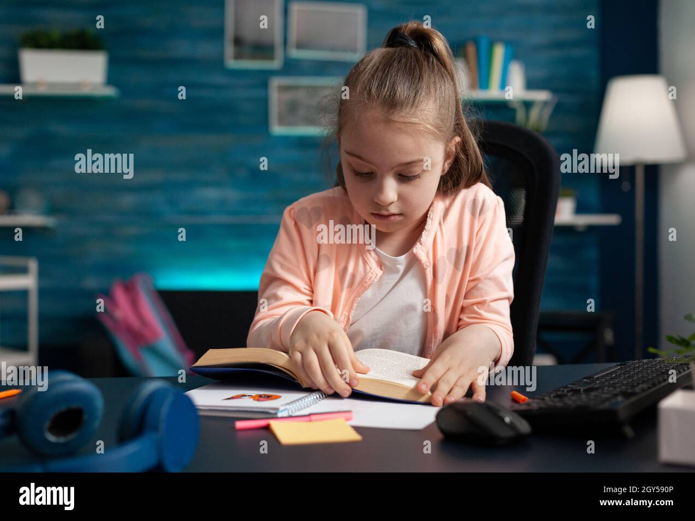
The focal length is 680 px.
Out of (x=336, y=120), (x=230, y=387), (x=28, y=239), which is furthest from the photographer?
(x=28, y=239)

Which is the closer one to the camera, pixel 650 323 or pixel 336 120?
pixel 336 120

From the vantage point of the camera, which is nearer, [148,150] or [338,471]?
[338,471]

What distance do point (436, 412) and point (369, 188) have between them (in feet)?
1.56

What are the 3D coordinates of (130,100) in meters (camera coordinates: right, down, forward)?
(-1.06, -0.78, 3.31)

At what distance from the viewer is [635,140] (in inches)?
119

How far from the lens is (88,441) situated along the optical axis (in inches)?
21.8

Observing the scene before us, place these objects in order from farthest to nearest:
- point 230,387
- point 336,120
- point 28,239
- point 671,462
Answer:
1. point 28,239
2. point 336,120
3. point 230,387
4. point 671,462

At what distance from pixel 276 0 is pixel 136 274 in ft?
4.97

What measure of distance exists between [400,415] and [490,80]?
2.86 m

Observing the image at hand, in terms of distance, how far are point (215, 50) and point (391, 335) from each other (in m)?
2.54

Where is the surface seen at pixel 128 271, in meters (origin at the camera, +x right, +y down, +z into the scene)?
(-1.08, 0.06, 3.34)

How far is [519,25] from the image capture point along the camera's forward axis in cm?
344

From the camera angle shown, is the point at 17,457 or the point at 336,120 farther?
the point at 336,120

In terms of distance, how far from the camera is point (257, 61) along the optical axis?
132 inches

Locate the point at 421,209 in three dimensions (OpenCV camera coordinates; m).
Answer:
(0.12, -0.08, 1.10)

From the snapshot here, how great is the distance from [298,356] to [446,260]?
43 centimetres

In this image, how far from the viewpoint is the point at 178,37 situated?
10.9 ft

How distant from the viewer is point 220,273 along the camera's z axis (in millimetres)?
3380

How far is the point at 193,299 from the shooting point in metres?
2.89

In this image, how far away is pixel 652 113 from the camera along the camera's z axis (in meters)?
3.00

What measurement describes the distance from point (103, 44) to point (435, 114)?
2.65 meters
